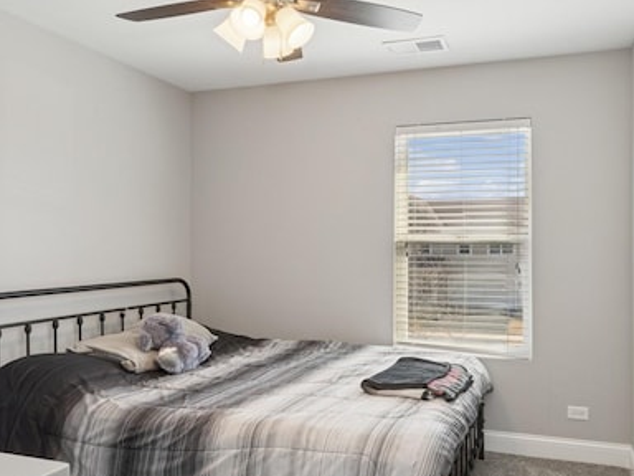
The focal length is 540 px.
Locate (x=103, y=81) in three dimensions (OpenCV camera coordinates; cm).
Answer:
(-133, -99, 371)

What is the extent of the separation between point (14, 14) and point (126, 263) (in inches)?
61.2

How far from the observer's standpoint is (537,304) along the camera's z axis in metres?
3.35

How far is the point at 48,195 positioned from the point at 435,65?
8.15 feet

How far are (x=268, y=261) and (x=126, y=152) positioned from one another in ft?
4.00

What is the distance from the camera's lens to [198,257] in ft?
14.7

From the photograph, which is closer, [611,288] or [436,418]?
[436,418]

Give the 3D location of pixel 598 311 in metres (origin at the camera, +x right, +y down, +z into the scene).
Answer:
(1.76, 0.46, 3.18)

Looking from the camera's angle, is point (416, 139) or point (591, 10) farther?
point (416, 139)

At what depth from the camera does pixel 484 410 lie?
346 cm

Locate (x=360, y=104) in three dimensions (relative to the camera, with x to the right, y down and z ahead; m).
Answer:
(0.33, -0.95, 3.90)

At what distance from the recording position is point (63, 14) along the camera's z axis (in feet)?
10.1

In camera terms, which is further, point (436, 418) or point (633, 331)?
point (633, 331)

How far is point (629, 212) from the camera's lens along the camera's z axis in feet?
10.2

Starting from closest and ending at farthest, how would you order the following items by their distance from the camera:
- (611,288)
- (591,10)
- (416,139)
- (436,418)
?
(436,418), (591,10), (611,288), (416,139)

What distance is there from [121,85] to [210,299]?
1.66 meters

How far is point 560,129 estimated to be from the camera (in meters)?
3.31

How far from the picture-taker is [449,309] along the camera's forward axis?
365 cm

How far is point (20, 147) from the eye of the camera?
319 cm

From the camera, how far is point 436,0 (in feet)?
8.70

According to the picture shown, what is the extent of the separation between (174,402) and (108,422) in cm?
26

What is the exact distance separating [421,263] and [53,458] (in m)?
2.34

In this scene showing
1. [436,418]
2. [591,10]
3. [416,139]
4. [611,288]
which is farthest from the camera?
[416,139]
